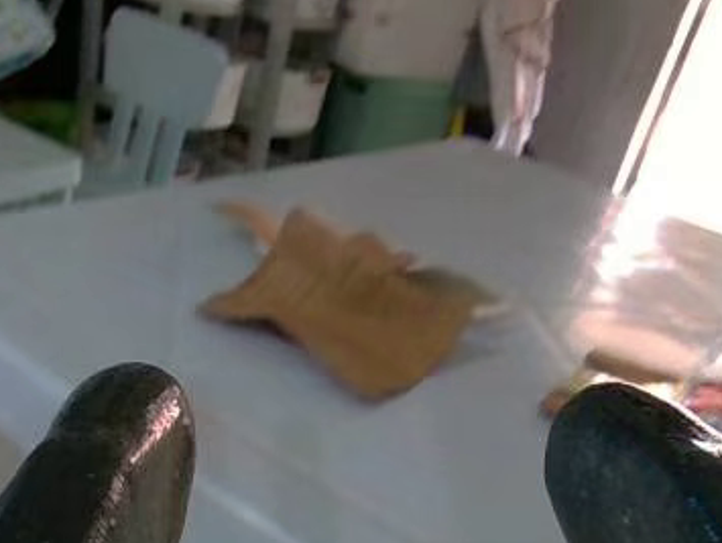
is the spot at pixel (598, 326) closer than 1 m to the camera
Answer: yes
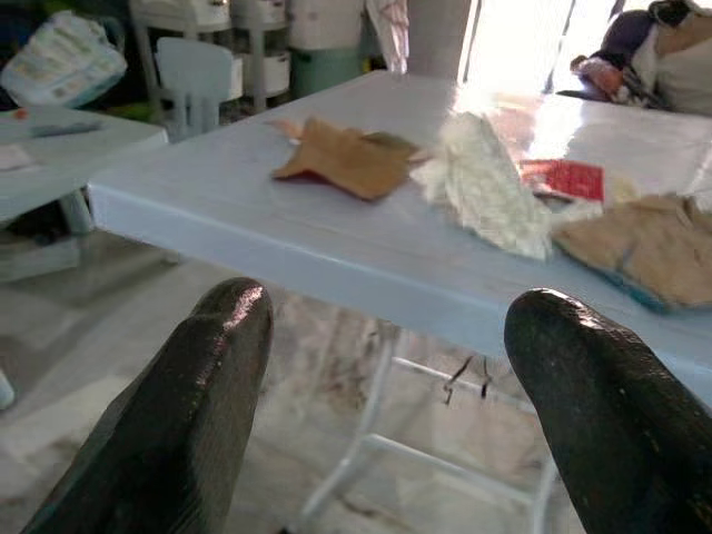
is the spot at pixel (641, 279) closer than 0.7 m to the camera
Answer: yes
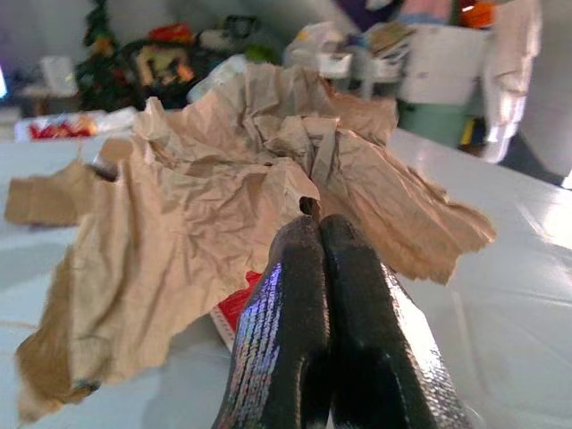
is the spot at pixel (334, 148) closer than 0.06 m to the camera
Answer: no
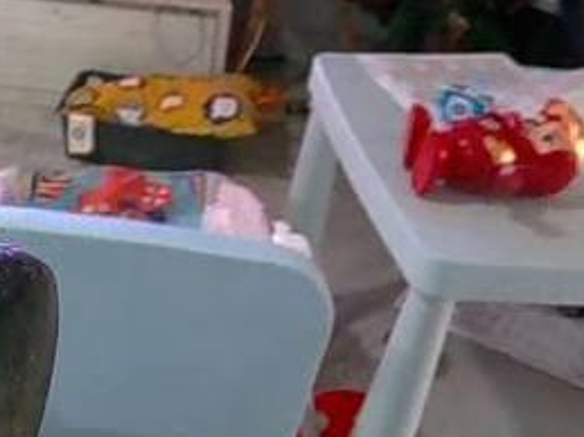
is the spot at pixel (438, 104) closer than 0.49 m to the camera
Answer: no
